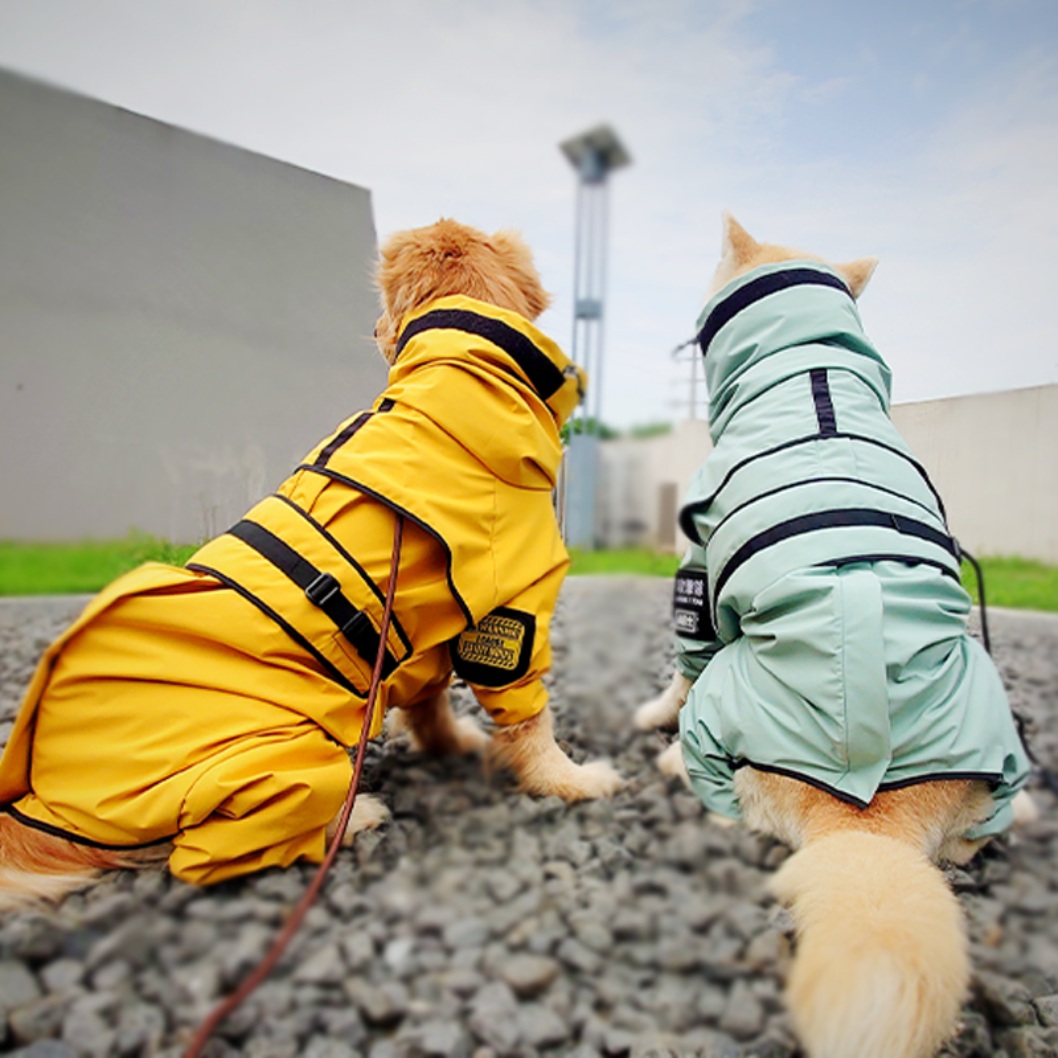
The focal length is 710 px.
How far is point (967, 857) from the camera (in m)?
0.602
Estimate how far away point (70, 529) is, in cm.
56.8
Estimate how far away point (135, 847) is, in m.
0.511
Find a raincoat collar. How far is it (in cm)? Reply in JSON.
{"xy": [782, 329], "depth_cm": 73.8}
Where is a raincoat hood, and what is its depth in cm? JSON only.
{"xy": [492, 381], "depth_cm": 66.7}
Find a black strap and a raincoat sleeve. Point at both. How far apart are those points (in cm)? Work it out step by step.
Black strap: at (836, 524), depth ≈ 59.4 cm
Raincoat sleeve: at (511, 652), depth ≈ 70.1 cm
Gap across the image ≈ 30.2 cm
Depth gap = 70.1 − 59.4 = 10.7 cm
Total distance = √(gap across the image² + depth gap²) = √(30.2² + 10.7²) = 32.0 cm
